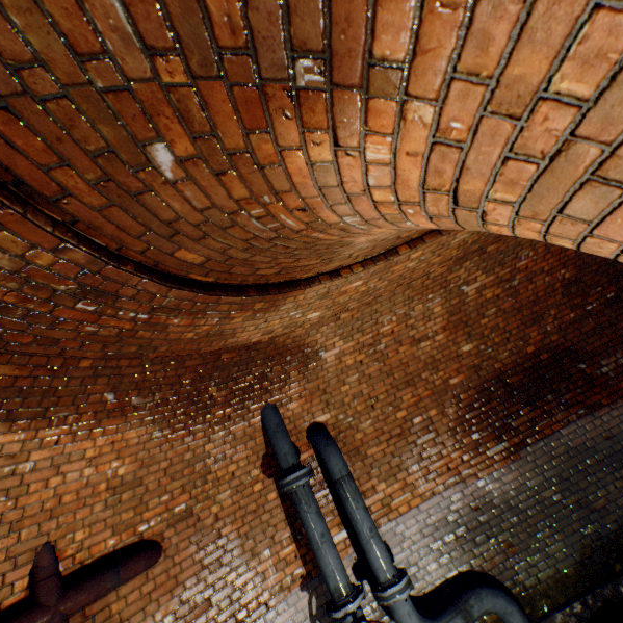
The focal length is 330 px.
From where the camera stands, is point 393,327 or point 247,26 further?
point 393,327

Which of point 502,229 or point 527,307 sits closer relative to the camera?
point 502,229

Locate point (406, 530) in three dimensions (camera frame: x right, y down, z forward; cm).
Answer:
(127, 294, 447)

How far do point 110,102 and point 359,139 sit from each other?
0.73 m

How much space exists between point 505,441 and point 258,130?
17.7 ft

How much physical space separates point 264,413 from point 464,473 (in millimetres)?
2991

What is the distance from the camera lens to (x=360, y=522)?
3807 mm

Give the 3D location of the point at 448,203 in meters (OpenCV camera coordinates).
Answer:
(0.45, -0.36, 1.12)

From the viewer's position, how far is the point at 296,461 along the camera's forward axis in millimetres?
3929

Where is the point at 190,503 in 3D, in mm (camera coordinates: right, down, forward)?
(-1360, 2165, 3691)

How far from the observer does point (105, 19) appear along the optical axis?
0.77 meters

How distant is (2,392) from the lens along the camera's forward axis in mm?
2044

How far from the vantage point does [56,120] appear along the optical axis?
3.28 feet

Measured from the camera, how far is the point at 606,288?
5221 millimetres

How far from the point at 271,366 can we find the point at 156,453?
1.50 metres

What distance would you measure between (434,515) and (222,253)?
182 inches

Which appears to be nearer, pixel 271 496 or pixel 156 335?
pixel 156 335

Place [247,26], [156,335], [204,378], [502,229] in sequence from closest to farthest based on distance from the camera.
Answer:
[247,26] < [502,229] < [156,335] < [204,378]

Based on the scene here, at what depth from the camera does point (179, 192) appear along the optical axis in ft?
4.41

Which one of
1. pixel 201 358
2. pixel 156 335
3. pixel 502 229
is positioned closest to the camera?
pixel 502 229

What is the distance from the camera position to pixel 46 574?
254 centimetres

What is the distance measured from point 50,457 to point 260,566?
8.97 ft

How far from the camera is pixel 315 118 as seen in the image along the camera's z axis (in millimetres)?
949
